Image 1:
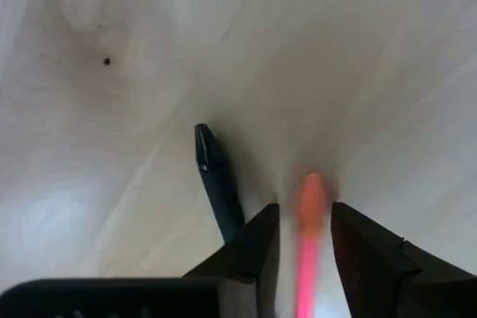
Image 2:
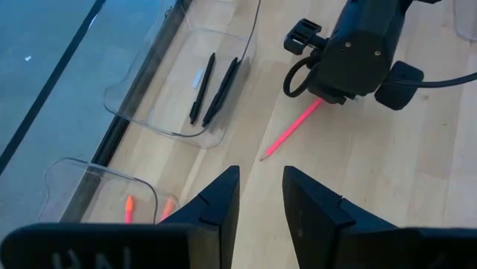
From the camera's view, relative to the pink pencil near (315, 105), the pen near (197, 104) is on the left.
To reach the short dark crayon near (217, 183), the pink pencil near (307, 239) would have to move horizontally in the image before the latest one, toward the left.
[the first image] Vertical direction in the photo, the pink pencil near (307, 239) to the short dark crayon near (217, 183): up.
